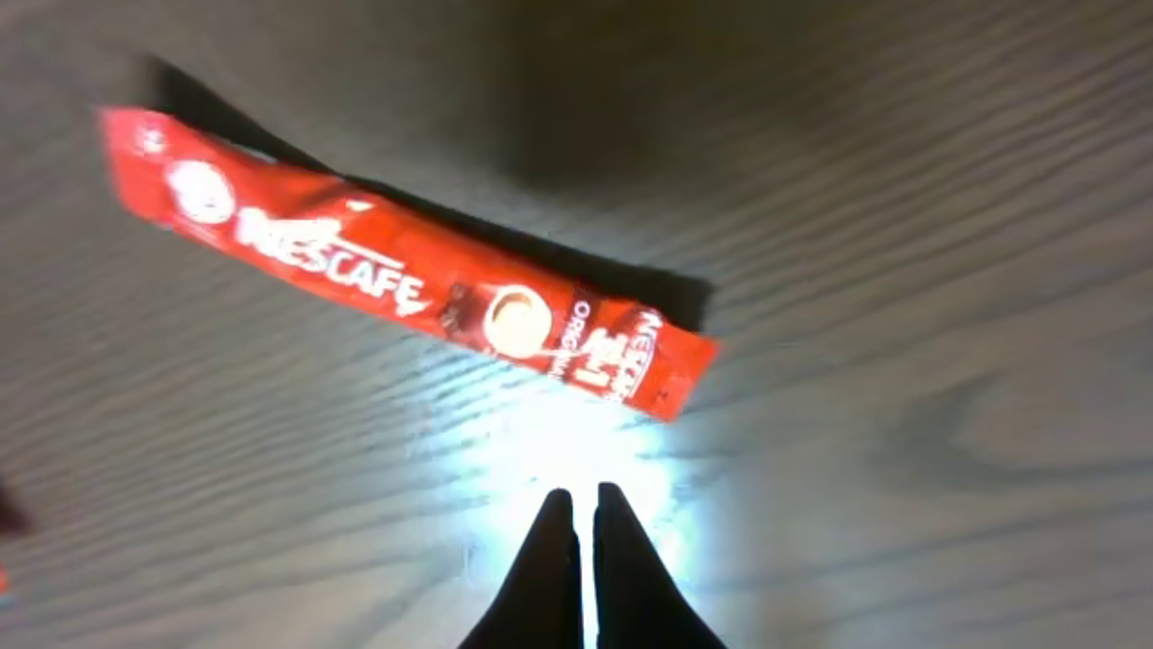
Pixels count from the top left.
### Grasp planning: width of the red Nescafe stick, in mm?
around 28 millimeters

### how long the red Nescafe stick is, in mm?
around 167 millimeters

### Let me know the depth of the red Nescafe stick. (Unit: mm)
around 150 millimeters

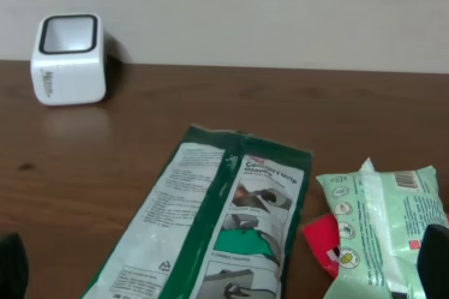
### Grasp planning: width of the scanner, in mm?
around 86 millimeters

### Let me know the depth of the scanner. (Unit: mm)
around 465 millimeters

